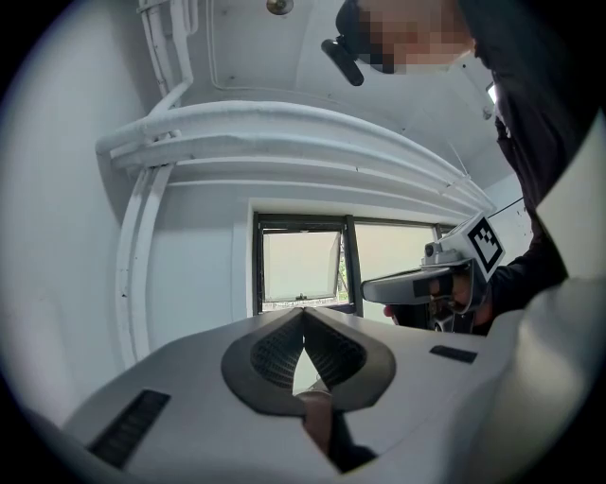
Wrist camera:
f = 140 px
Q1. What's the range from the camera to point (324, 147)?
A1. It's about 824 mm away.

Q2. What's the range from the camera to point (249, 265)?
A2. It's about 1009 mm away.

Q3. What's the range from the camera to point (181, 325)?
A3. It's about 708 mm away.

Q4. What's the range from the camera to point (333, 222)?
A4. It's about 1407 mm away.

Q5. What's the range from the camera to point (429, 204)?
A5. It's about 1474 mm away.

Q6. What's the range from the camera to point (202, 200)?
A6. It's about 918 mm away.

